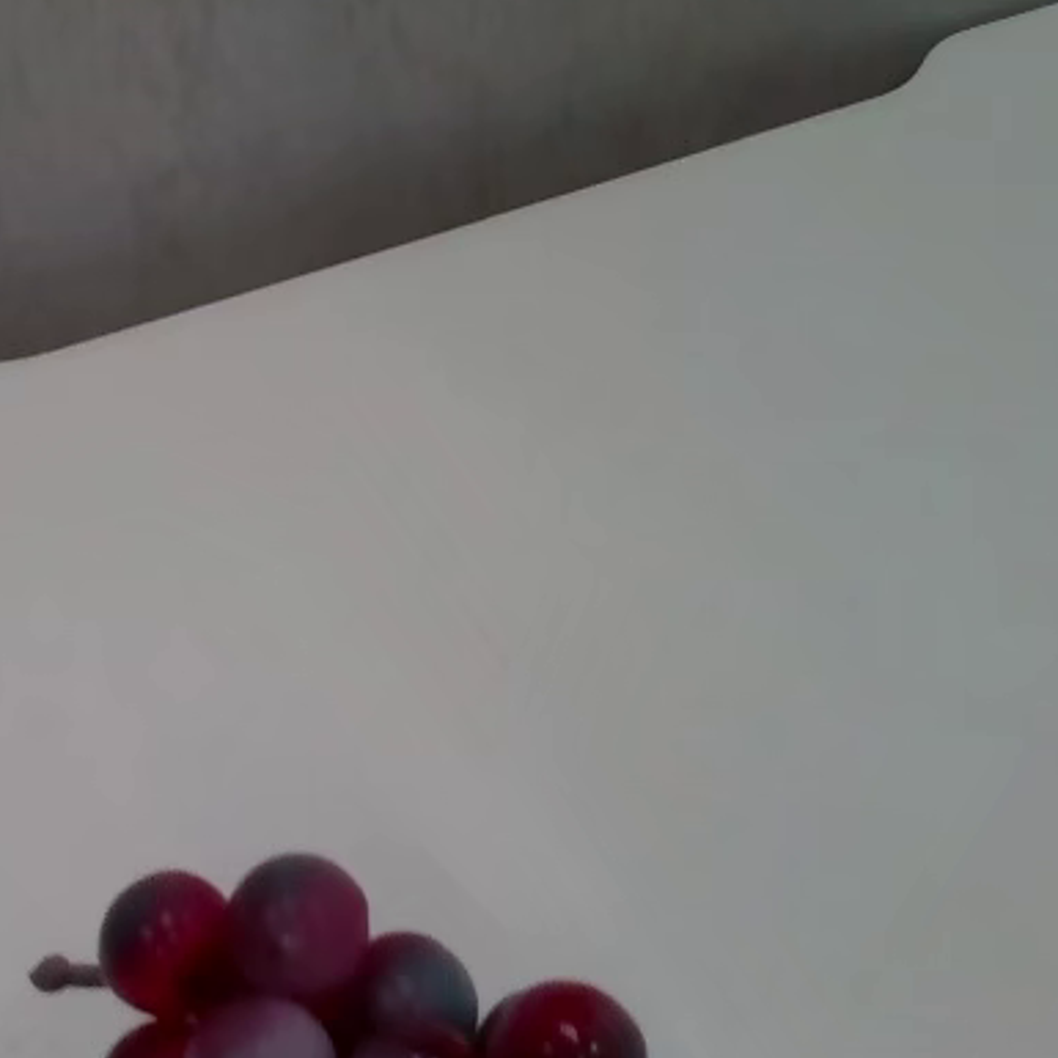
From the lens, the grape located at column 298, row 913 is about 21.7 centimetres away.
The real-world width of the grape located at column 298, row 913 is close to 1.8 centimetres.
